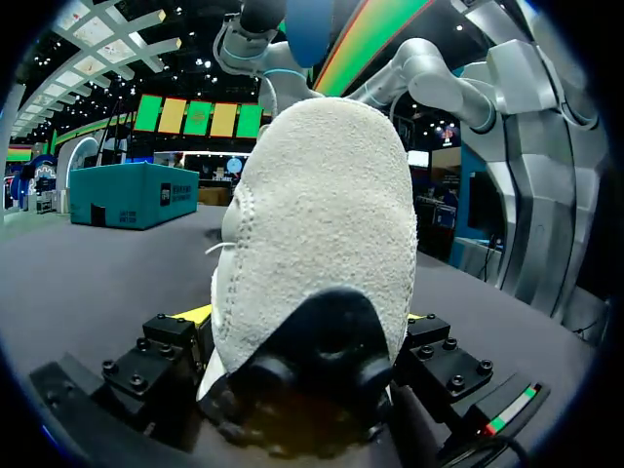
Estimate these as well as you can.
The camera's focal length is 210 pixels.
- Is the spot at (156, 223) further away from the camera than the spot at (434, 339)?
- yes
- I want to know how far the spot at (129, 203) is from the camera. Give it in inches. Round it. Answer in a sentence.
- The distance between the lens and the spot at (129, 203) is 12 inches.
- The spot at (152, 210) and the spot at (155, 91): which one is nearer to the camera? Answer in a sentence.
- Looking at the spot at (152, 210) and the spot at (155, 91), what sits nearer the lens is the spot at (152, 210).
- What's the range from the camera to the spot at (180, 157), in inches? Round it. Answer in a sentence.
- The picture puts the spot at (180, 157) at a depth of 166 inches.
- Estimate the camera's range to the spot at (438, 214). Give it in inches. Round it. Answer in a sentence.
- From where the picture was taken, the spot at (438, 214) is about 143 inches away.
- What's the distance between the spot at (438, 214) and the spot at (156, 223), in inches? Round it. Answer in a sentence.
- The segment joining the spot at (438, 214) and the spot at (156, 223) has a length of 177 inches.
